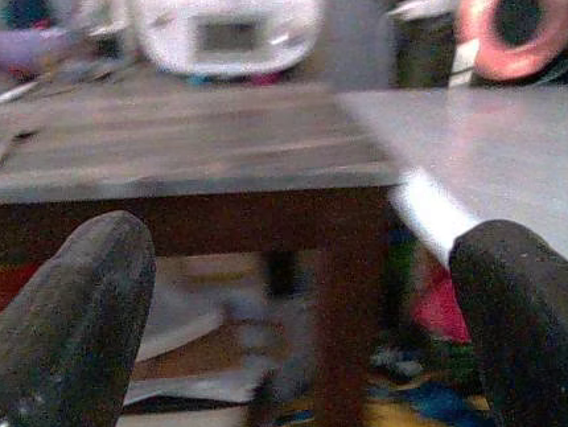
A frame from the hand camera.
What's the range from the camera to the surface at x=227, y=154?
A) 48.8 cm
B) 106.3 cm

A

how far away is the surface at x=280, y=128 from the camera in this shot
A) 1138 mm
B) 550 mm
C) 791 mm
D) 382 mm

B

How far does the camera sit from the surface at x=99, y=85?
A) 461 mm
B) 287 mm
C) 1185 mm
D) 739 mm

D

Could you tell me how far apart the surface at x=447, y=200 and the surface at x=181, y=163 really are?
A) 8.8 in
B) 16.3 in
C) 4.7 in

A

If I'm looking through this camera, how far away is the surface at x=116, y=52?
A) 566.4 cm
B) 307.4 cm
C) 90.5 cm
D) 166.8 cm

C

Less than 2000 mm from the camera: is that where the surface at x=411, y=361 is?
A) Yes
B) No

A

